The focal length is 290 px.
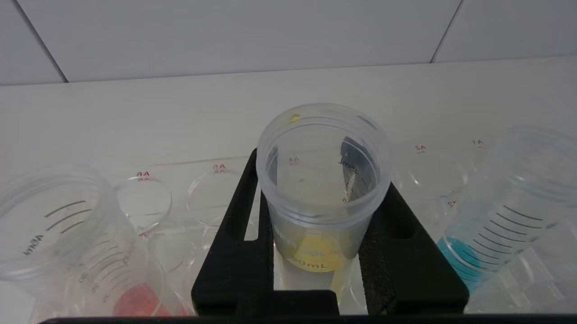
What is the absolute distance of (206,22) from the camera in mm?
260

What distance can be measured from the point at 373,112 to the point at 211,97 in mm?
157

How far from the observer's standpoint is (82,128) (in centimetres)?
25.1

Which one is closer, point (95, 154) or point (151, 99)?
point (95, 154)

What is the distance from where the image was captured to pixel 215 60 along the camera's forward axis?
29.1 centimetres

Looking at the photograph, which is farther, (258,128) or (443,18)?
(443,18)

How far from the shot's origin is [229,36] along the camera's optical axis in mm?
273

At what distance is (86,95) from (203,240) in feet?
0.648

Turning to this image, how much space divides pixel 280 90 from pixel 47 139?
0.682 ft

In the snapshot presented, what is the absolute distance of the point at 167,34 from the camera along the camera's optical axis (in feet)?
0.867

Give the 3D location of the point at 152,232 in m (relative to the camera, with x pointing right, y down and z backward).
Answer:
(-0.091, 0.050, -0.197)

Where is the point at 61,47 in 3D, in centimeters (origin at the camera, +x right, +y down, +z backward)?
(-20.3, -10.2, -26.1)

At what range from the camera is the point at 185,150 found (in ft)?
0.794

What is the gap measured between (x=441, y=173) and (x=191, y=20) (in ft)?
0.826

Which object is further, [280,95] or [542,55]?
[542,55]

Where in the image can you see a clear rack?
(212, 198)

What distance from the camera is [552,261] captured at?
19.5cm

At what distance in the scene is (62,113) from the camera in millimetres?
261
